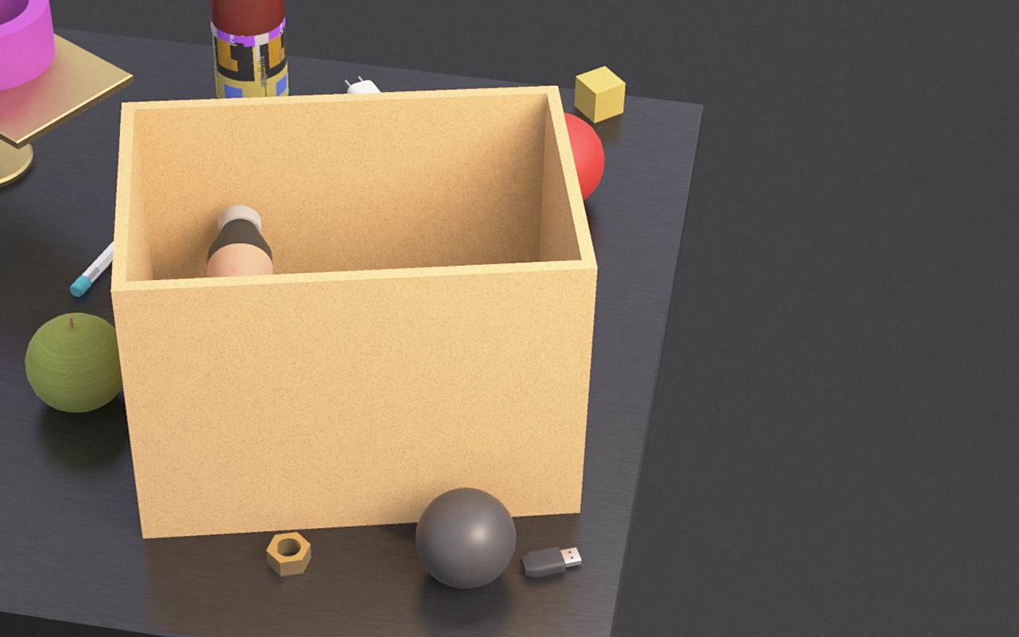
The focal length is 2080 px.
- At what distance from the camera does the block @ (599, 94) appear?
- 1.78 meters
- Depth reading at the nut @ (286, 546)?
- 1.40 meters
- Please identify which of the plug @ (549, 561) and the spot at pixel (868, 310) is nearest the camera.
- The plug @ (549, 561)
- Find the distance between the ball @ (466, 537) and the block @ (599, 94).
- 0.56 meters
